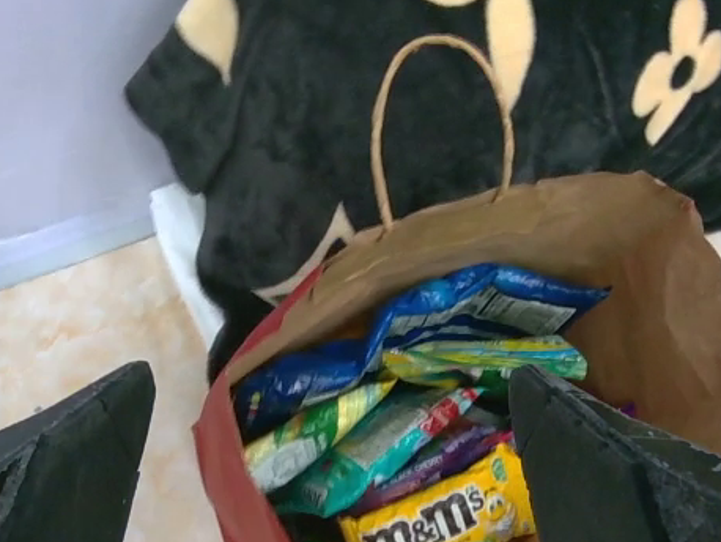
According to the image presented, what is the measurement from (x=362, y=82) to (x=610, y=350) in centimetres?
26.7

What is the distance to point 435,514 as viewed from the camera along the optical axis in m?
0.37

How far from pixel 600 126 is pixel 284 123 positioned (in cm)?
25.8

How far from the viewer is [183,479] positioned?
49.4cm

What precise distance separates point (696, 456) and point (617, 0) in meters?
0.46

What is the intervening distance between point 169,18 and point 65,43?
7.7cm

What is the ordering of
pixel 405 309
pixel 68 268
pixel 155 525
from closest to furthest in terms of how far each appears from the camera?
pixel 405 309
pixel 155 525
pixel 68 268

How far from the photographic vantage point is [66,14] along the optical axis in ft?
1.35

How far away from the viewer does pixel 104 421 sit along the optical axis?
11.4 cm

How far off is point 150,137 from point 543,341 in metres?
0.37

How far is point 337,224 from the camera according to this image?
1.483ft

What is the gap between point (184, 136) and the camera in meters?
0.43

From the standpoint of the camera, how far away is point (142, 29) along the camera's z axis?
45.0cm

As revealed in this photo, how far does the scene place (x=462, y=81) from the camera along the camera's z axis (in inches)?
16.92

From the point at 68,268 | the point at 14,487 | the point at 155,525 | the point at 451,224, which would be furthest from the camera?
the point at 68,268

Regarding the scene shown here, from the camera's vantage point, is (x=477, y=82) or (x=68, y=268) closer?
(x=477, y=82)

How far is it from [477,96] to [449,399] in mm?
212

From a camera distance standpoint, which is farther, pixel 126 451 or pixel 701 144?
pixel 701 144

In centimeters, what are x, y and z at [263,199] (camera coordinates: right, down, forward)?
(-7.3, -5.3, 45.9)

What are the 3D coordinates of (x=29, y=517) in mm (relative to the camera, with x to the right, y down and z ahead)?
(-49, 36, 85)

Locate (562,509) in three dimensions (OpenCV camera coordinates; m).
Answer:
(0.038, 0.045, 0.115)

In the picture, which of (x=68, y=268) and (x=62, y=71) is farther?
(x=68, y=268)

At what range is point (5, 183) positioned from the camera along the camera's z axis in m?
0.50
